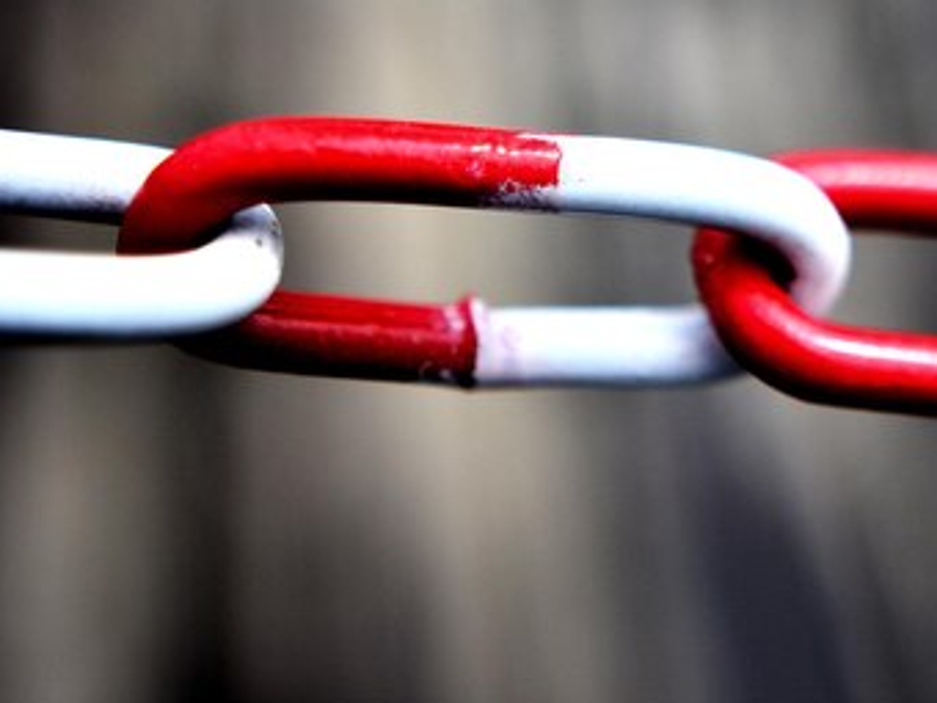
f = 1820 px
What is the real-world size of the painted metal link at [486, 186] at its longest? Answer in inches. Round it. Looks like 2in.
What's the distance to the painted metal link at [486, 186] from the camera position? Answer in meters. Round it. Depth: 0.12m.
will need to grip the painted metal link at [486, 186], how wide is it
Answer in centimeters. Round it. That'd be about 2cm.
